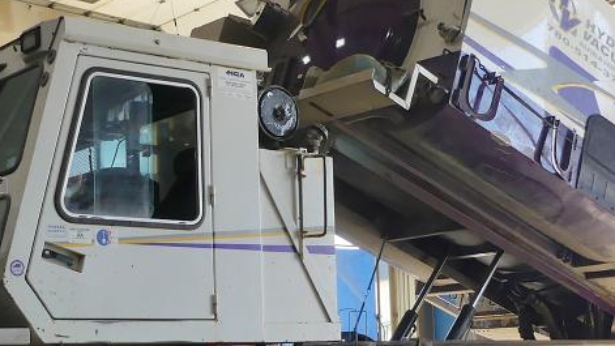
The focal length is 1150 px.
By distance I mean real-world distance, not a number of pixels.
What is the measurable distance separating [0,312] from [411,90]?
2807 millimetres

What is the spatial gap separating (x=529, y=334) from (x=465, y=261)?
1079 mm

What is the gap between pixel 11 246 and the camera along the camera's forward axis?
5500mm

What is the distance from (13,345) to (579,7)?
4.89 m

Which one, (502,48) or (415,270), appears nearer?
(502,48)

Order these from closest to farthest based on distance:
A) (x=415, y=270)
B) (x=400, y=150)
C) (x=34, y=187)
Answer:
(x=34, y=187) < (x=400, y=150) < (x=415, y=270)

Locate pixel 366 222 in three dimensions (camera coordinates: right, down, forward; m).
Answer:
(0.44, 0.38, 8.82)

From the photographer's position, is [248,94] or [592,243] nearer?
[248,94]

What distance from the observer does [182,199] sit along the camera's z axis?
243 inches

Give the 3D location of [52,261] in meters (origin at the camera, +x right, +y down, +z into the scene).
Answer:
(-1.27, 0.44, 5.61)

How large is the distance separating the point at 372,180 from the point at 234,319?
2.21 metres

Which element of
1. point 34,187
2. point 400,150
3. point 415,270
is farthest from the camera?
point 415,270

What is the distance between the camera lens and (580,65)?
327 inches

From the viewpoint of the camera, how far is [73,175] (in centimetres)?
580

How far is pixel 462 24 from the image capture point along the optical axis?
7362mm

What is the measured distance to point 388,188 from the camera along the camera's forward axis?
27.0 feet

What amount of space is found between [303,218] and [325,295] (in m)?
0.47

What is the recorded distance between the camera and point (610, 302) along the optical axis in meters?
9.30

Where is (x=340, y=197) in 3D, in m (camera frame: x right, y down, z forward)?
(0.24, 0.19, 8.69)

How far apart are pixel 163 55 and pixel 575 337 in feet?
16.9

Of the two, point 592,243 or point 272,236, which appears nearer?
point 272,236

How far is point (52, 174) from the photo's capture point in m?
5.71

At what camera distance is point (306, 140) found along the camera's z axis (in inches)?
277
